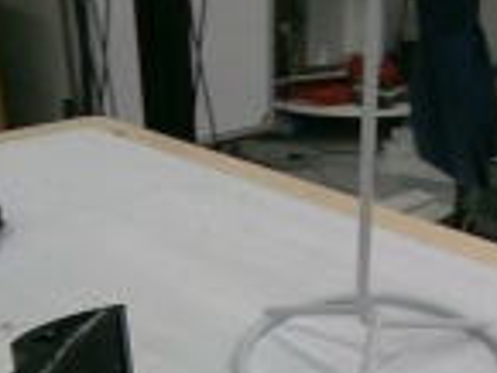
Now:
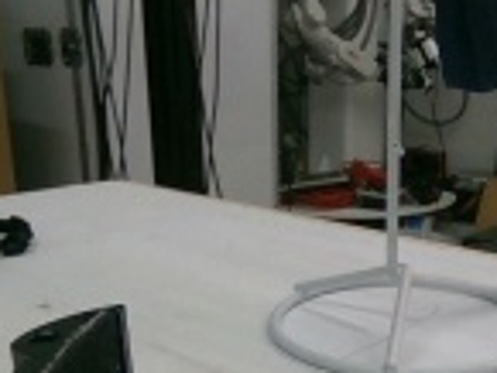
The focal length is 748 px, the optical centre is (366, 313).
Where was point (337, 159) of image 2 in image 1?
[336, 51]
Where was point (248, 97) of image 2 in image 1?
out of view
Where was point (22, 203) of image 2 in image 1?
out of view
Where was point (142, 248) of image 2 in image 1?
[112, 237]
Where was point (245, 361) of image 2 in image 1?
out of view
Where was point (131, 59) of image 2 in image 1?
out of view
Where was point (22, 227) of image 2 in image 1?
out of view
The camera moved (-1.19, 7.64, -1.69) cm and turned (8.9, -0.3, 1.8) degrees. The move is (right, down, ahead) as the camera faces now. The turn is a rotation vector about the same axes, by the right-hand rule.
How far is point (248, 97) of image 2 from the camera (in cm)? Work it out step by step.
In image 1: out of view, so can't triangulate
Estimated depth ≈ 268.2 cm
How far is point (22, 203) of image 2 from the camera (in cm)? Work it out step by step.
In image 1: out of view, so can't triangulate
Estimated depth ≈ 64.9 cm
